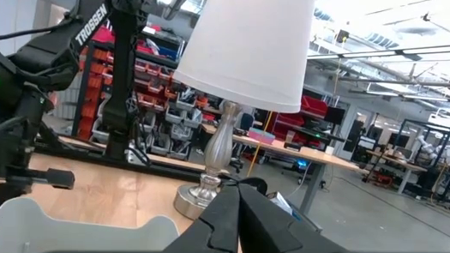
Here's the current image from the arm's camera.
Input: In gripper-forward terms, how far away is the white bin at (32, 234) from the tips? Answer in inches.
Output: ~6.3 inches
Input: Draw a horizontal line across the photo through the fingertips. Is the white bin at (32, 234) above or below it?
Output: below
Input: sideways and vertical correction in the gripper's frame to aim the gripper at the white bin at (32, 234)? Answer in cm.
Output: 21.1 centimeters left / 14.7 centimeters down
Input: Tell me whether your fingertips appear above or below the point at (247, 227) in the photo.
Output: above
